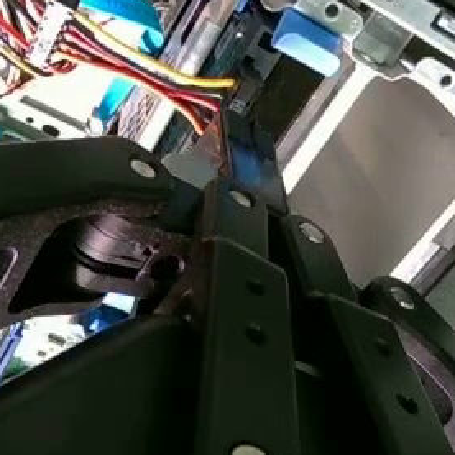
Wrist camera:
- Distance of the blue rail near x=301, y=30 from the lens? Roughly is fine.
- I'd estimate 6 in.
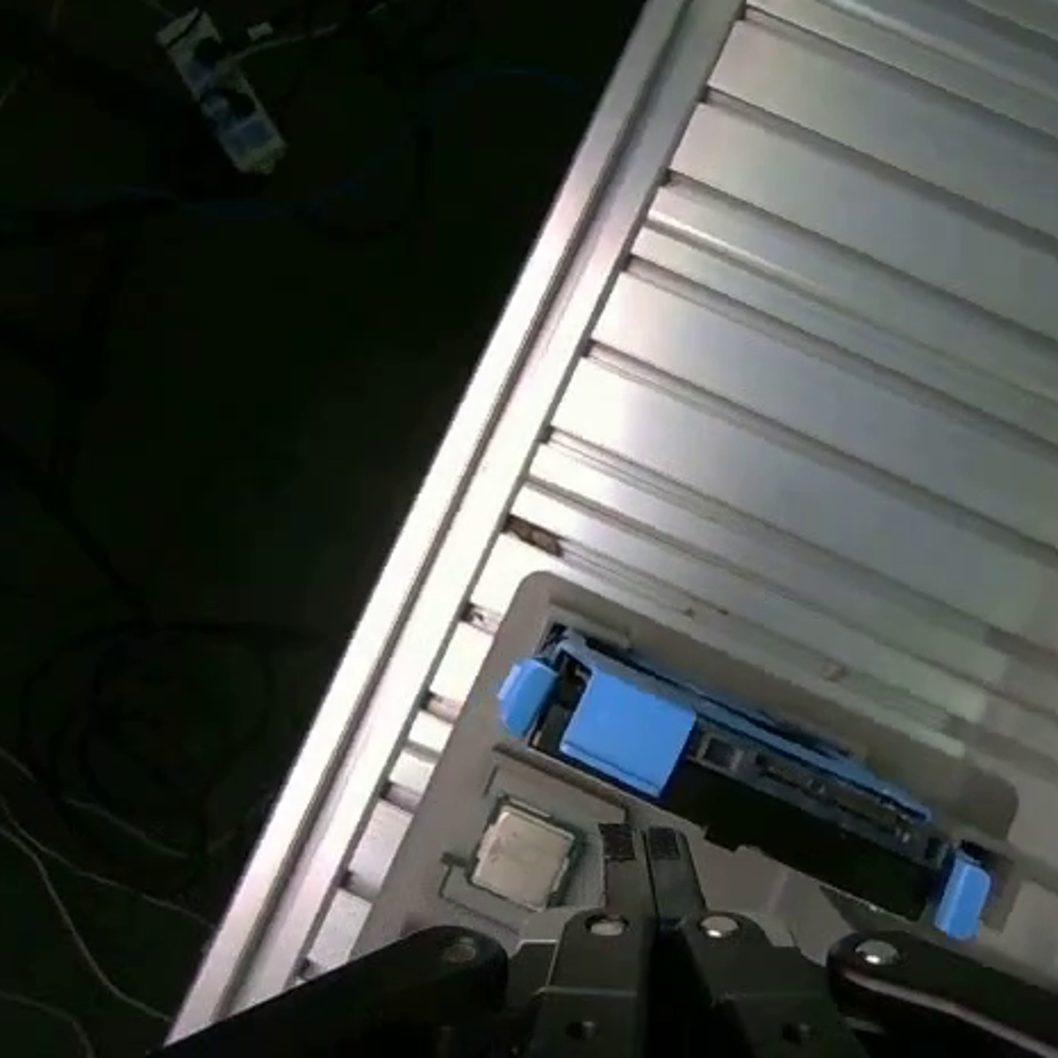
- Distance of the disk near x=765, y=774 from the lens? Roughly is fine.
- I'd estimate 8 in.
